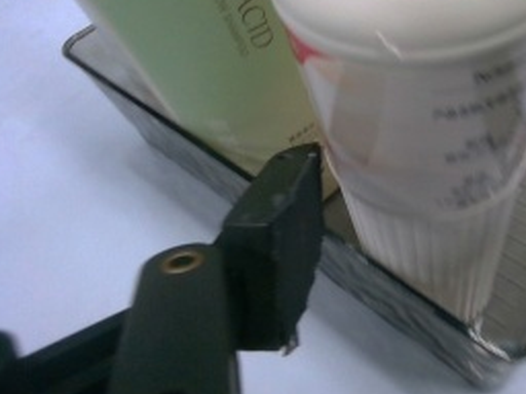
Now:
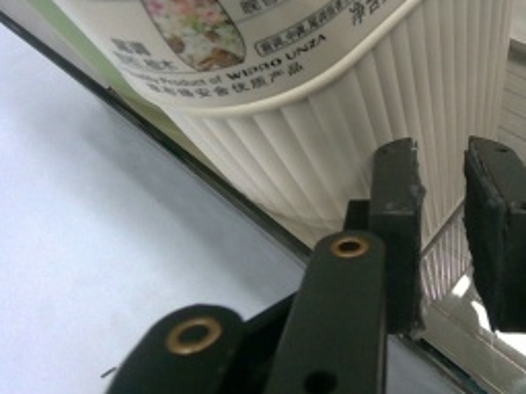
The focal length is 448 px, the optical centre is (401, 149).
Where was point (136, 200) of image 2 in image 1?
[177, 218]
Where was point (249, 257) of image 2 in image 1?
hidden
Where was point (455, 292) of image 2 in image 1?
hidden
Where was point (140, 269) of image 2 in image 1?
hidden
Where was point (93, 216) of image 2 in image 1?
[141, 231]
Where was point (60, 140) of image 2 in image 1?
[109, 169]
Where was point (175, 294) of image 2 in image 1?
hidden
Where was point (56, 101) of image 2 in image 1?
[104, 137]
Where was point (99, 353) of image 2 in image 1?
hidden
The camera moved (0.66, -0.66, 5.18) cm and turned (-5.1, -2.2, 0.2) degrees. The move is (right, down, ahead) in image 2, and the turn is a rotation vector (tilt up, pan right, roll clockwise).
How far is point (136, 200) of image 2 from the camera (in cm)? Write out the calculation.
Same point in image 1: (177, 218)
Lens distortion: small
With the camera's turn undone = (177, 218) rotated by (5.1, 2.2, -0.2) degrees = (200, 177)
Disparity in x = 200 − 136 = 64 px
Pixels from centre = 200 − 401 = -201 px
Depth = (focal length × move right − pixels from centre × move ahead) ÷ disparity = (448 × 0.66 − (-201) × 5.18) ÷ 64 = (295.68 − (-1041.18)) ÷ 64 = 1336.86 ÷ 64 = 20.9 cm
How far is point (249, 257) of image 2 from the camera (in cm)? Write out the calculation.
Same point in image 1: hidden, so can't triangulate
Depth by eye ≈ 18.4 cm
